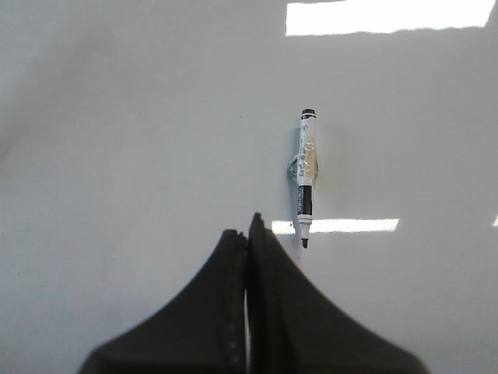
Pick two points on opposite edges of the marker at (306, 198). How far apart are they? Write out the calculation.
Physical size ≈ 13.4 cm
Opposite edges: (306, 109), (306, 247)
Size in the image = 247 − 109 = 138 px
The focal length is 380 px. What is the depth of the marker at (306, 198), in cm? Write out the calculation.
Distance = focal length × physical size ÷ size in the image = 380 × 13.4 ÷ 138 = 36.9 cm
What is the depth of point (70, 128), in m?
0.394
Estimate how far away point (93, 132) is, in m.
0.393
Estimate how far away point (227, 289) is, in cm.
8.5
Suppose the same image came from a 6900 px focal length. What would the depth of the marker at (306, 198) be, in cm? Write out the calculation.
Distance = focal length × physical size ÷ size in the image = 6900 × 13.4 ÷ 138 = 670.0 cm
